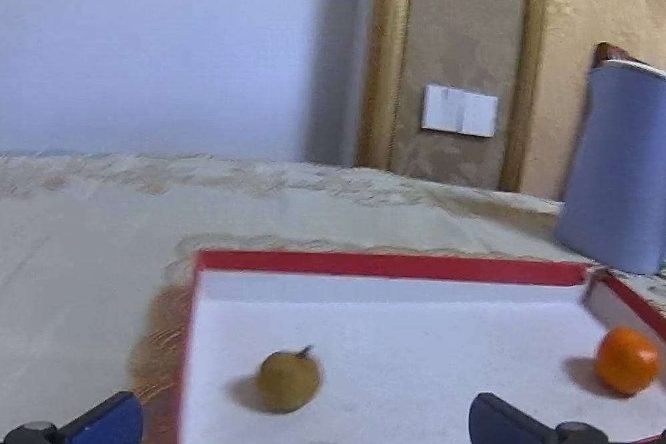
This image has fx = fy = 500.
Stitching this image onto the right end of a panorama, would the blue kettle sit nearer the stitch line than the far edge?
[A] no
[B] yes
[A]
To switch this shot from landscape to portrait, suppose you rotate it a quarter turn to the left, counterclockwise. Would the blue kettle then sit below or above the green fruit at x=288, y=379?
[A] below
[B] above
[B]
If a horizontal line sweeps down the photo from its top edge, which would it touch first, the green fruit at x=288, y=379 or the blue kettle?
[A] the blue kettle
[B] the green fruit
[A]
Pulled directly away from the camera, would the blue kettle lead the way ahead of the green fruit at x=288, y=379?
[A] yes
[B] no
[A]
A graduated filter darkens the photo progressively toward its top edge. Which of the blue kettle or the green fruit at x=288, y=379 gets darkened more?
[A] the blue kettle
[B] the green fruit
[A]
